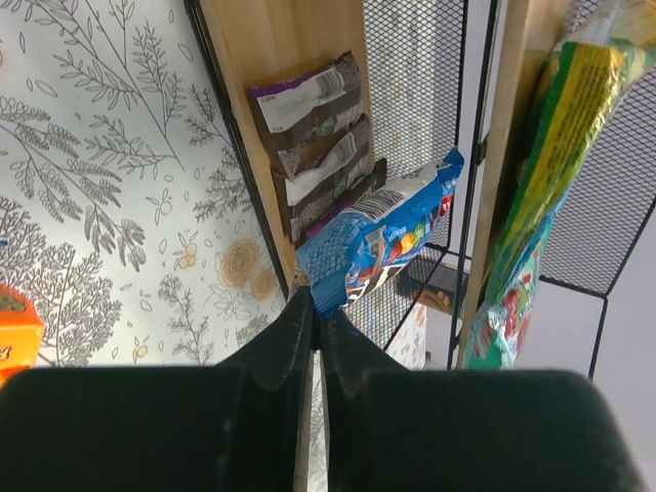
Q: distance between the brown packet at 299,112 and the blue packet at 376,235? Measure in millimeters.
148

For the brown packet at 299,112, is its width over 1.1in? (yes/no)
yes

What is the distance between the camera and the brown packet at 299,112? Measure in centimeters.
25.5

